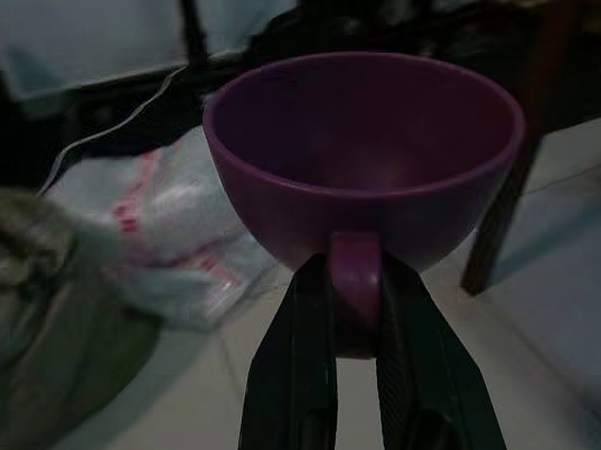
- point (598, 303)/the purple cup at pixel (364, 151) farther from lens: Point (598, 303).
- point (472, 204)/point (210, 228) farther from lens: Point (210, 228).
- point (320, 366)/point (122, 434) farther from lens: Point (122, 434).
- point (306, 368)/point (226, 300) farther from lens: Point (226, 300).
